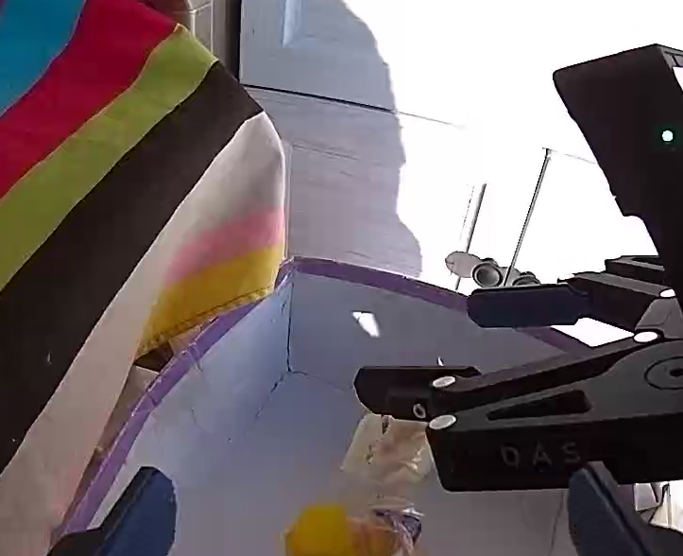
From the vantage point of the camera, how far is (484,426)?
0.459 ft

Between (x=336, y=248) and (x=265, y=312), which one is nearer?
(x=265, y=312)

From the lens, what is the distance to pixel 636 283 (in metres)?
0.204

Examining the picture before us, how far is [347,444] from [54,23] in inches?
14.27

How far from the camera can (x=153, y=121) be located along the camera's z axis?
0.288 metres

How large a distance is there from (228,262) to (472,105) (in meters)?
0.230

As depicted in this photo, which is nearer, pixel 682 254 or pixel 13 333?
pixel 682 254

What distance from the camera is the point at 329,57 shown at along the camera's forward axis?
444 mm

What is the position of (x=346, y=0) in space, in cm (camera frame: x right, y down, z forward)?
(0.1, -21.3, 41.1)

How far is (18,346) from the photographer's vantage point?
17.6 centimetres

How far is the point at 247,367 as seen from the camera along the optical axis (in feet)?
1.268

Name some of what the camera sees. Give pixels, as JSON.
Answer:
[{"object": "pale packet", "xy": [384, 458]}]

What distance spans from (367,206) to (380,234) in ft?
0.101

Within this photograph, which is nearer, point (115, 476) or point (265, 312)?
point (115, 476)

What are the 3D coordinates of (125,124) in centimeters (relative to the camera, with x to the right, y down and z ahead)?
(-11.4, -8.2, 28.4)

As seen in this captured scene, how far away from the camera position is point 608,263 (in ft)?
0.762

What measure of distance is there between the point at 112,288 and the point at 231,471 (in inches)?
8.15

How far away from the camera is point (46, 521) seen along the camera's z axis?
0.201 metres
